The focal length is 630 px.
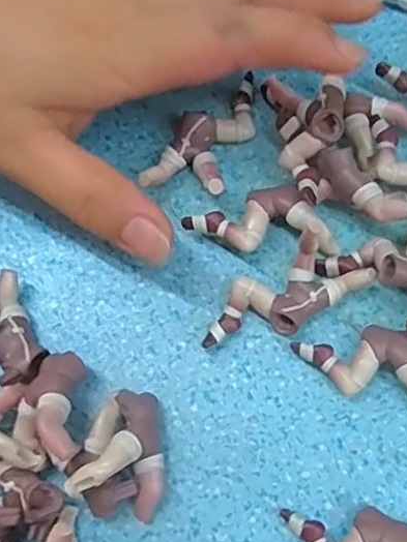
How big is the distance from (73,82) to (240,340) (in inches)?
3.74

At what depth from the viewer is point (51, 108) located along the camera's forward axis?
0.648 feet

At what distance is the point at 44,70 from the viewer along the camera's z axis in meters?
0.190

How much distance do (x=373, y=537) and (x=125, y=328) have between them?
0.106 metres

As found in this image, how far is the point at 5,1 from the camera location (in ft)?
0.631

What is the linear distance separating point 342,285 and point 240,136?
69 millimetres

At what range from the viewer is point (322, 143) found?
212mm

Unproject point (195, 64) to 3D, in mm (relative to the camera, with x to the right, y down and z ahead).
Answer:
(-1, -61, 194)

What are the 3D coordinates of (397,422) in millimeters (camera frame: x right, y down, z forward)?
(64, 51, 198)

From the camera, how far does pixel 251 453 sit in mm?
200

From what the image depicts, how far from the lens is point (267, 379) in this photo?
208 millimetres

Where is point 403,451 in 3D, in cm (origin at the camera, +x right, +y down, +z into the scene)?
(6.6, 6.0, 19.5)

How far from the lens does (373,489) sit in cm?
19.2

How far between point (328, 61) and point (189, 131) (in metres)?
0.061

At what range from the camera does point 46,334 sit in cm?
22.3

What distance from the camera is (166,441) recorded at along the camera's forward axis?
0.205 m
